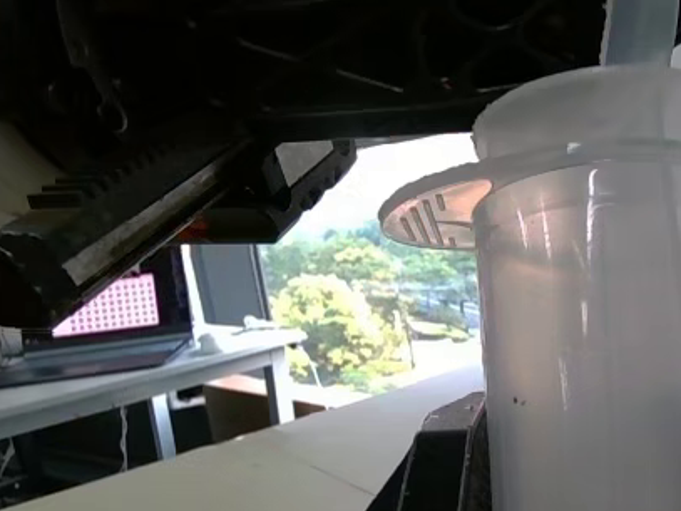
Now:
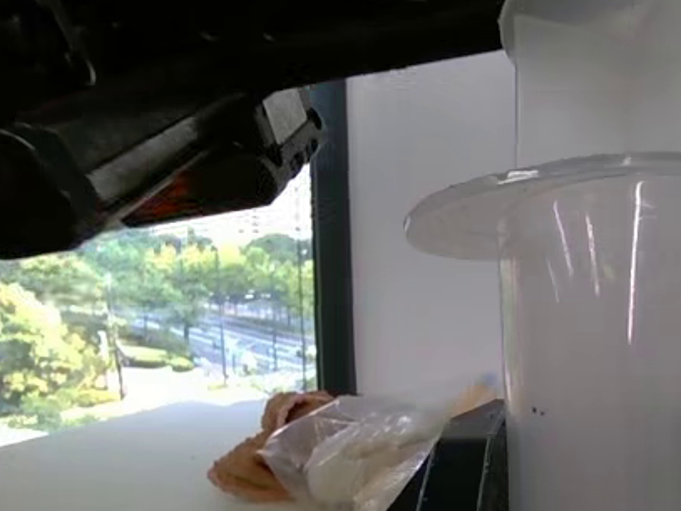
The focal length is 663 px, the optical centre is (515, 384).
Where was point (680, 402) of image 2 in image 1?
moved
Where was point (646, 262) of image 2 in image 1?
moved
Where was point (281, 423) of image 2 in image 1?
hidden
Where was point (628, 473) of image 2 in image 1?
moved
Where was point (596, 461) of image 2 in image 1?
moved
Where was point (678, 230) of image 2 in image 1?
moved
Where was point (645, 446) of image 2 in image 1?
moved
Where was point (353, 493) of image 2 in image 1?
out of view
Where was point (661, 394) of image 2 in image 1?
moved
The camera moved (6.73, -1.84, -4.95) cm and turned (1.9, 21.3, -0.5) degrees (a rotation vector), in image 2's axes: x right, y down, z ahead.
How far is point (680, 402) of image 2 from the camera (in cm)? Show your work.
In image 1: it moved, so can't triangulate
Depth ≈ 7.8 cm
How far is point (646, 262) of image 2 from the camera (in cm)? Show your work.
In image 1: it moved, so can't triangulate
Depth ≈ 7.8 cm
